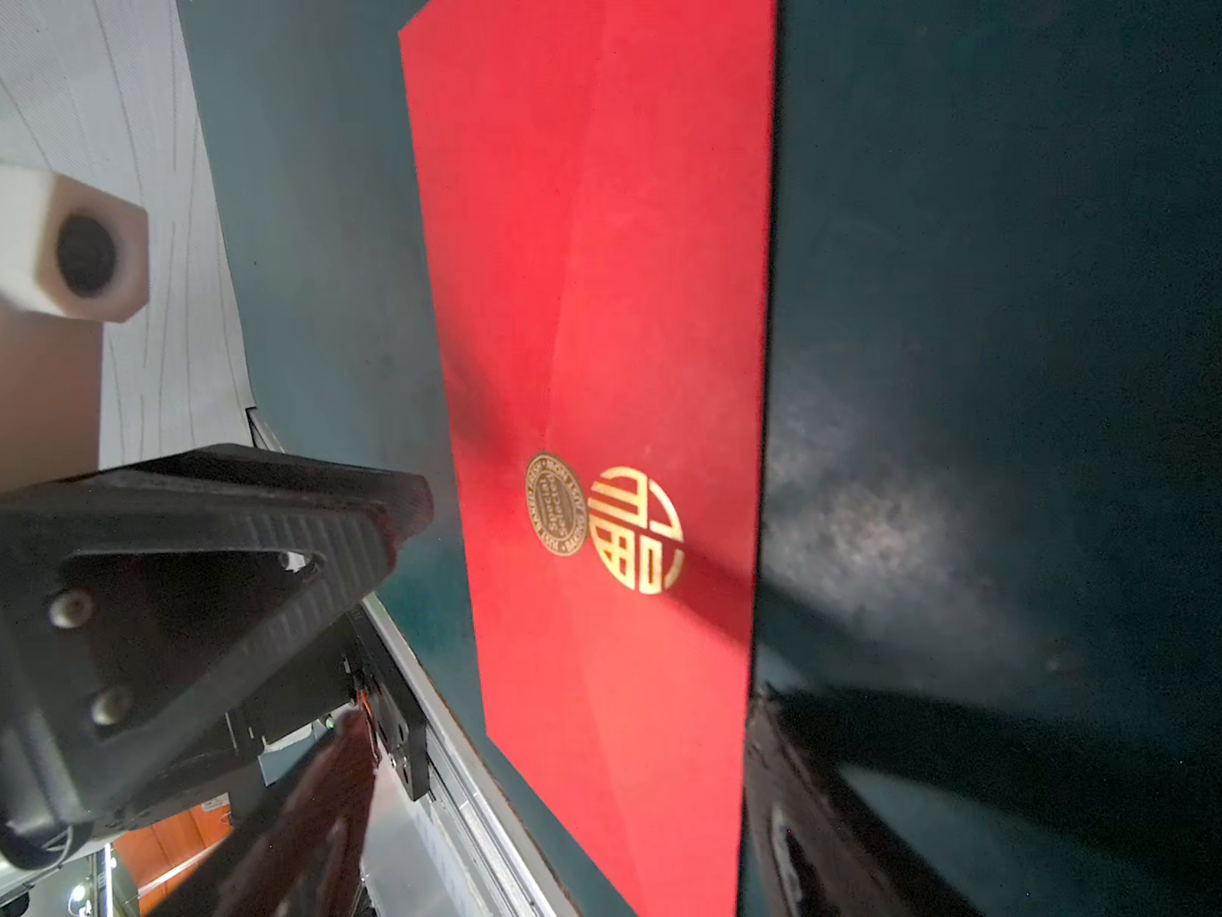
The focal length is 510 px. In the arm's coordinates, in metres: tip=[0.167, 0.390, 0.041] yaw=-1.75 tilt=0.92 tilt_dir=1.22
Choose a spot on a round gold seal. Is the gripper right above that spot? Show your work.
Round gold seal: at (553, 491)
Going straight down, the gripper lands at: (662, 668)
Error right in the picture ≈ -0.036 m
Error up in the picture ≈ 0.027 m
Picture right, in the arm's axes = (cos(yaw), sin(yaw)) = (cos(-1.75), sin(-1.75)) = (-0.178, -0.984)
Picture up, in the arm's axes = (-sin(yaw), cos(yaw)) = (0.984, -0.178)
Move = error right · picture right + error up · picture up = -0.036 · (-0.178, -0.984) + 0.027 · (0.984, -0.178) = (0.033, 0.031) m
Target = tip + move = (0.167, 0.390) + (0.033, 0.031) = (0.200, 0.421) m
Distance to move = √(0.033² + 0.031²) = 0.045 m
Lined up (within 0.02 m)? 0.045 ≥ 0.02, so no
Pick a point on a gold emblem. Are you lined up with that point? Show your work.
Gold emblem: at (635, 539)
Going straight down, the gripper lands at: (662, 668)
Error right in the picture ≈ -0.009 m
Error up in the picture ≈ 0.026 m
Picture right, in the arm's axes = (cos(yaw), sin(yaw)) = (cos(-1.75), sin(-1.75)) = (-0.178, -0.984)
Picture up, in the arm's axes = (-sin(yaw), cos(yaw)) = (0.984, -0.178)
Move = error right · picture right + error up · picture up = -0.009 · (-0.178, -0.984) + 0.026 · (0.984, -0.178) = (0.027, 0.004) m
Target = tip + move = (0.167, 0.390) + (0.027, 0.004) = (0.194, 0.394) m
Distance to move = √(0.027² + 0.004²) = 0.027 m
Lined up (within 0.02 m)? 0.027 ≥ 0.02, so no
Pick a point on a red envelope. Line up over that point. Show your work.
Red envelope: at (593, 116)
Going straight down, the gripper lands at: (662, 668)
Error right in the picture ≈ -0.022 m
Error up in the picture ≈ 0.102 m
Picture right, in the arm's axes = (cos(yaw), sin(yaw)) = (cos(-1.75), sin(-1.75)) = (-0.178, -0.984)
Picture up, in the arm's axes = (-sin(yaw), cos(yaw)) = (0.984, -0.178)
Move = error right · picture right + error up · picture up = -0.022 · (-0.178, -0.984) + 0.102 · (0.984, -0.178) = (0.104, 0.003) m
Target = tip + move = (0.167, 0.390) + (0.104, 0.003) = (0.271, 0.393) m
Distance to move = √(0.104² + 0.003²) = 0.104 m
Lined up already (within 0.02 m)? 0.104 ≥ 0.02, so no
